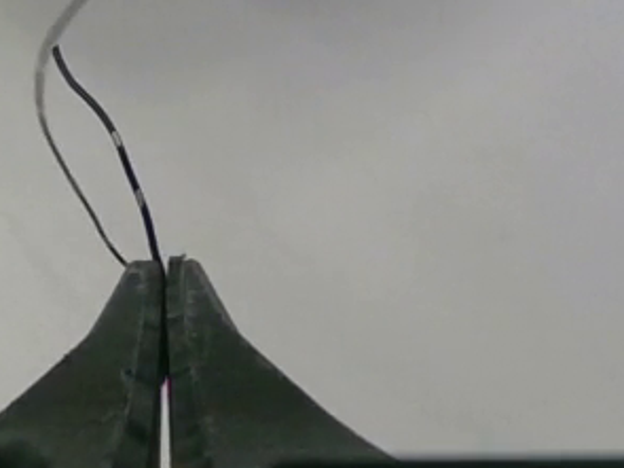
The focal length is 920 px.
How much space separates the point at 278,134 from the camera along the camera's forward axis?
1.337ft

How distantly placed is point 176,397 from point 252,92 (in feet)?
1.11

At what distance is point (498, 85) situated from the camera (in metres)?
0.44

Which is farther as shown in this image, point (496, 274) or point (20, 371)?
point (496, 274)

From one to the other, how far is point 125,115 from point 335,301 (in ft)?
0.41

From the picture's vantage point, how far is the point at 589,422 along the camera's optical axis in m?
0.36

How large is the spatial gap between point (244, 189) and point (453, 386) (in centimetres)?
11.6

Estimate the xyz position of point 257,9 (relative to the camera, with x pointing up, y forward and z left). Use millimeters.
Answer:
(110, 444, 28)

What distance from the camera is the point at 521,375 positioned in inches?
14.39

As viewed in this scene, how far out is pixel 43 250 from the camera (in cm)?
36.4

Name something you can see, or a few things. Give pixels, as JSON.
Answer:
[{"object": "cable", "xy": [125, 159]}]

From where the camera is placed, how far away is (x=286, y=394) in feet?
0.30

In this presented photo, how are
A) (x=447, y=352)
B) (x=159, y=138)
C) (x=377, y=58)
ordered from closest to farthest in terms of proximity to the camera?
(x=447, y=352) < (x=159, y=138) < (x=377, y=58)

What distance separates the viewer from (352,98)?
42.2cm

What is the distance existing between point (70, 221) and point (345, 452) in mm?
316

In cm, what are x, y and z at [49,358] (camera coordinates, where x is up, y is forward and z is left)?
(-4.8, 34.3, 10.1)

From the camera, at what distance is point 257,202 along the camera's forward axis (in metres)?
0.39

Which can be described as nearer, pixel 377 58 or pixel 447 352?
pixel 447 352
